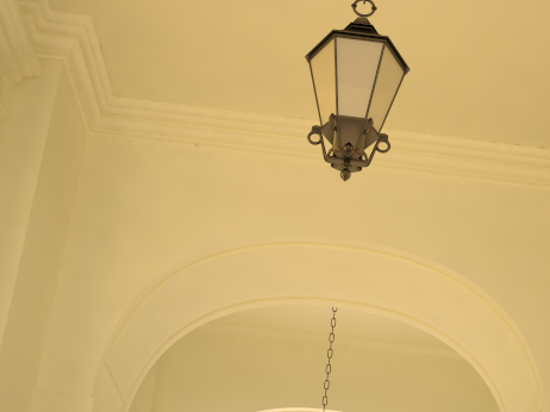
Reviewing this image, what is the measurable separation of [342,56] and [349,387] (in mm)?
8353

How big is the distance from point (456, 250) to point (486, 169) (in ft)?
2.55

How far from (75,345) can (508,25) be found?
13.4ft

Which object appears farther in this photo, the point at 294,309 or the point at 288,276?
the point at 294,309

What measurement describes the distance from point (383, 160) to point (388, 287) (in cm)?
116

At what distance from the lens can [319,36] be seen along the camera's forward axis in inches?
321

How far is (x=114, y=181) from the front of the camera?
9.07m

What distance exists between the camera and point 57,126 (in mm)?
8371

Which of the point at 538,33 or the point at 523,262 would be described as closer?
the point at 538,33

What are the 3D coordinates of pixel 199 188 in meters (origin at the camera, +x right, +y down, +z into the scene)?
(-0.62, -0.13, 9.03)

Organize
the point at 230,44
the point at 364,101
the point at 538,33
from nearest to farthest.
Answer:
the point at 364,101 < the point at 538,33 < the point at 230,44

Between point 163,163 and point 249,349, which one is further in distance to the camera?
point 249,349

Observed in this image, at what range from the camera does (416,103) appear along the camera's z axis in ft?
28.5

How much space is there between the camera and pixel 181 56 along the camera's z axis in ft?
28.3

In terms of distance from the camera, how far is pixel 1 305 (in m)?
7.44

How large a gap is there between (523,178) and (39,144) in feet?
12.9

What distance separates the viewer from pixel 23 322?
7.76 m

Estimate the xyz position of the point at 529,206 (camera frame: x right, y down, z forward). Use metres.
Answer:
(2.17, -0.01, 8.93)

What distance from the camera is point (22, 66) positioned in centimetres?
813

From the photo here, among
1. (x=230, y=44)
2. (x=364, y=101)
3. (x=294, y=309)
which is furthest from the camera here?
(x=294, y=309)

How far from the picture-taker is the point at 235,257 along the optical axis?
29.7 ft

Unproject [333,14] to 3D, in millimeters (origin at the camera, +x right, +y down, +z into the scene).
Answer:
(440, -1353, 7936)

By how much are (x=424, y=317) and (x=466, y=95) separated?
86.4 inches
